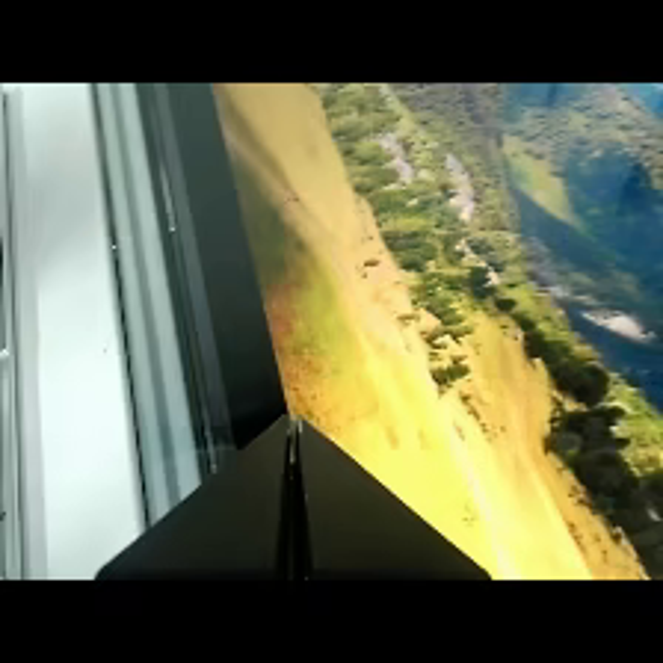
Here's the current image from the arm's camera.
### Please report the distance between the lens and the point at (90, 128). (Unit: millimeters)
644

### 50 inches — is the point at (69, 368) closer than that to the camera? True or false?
True.

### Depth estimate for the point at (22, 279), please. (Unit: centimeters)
57

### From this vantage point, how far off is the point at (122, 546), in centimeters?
45

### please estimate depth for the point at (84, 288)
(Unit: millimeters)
559

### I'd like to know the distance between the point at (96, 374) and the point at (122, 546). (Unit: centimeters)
14

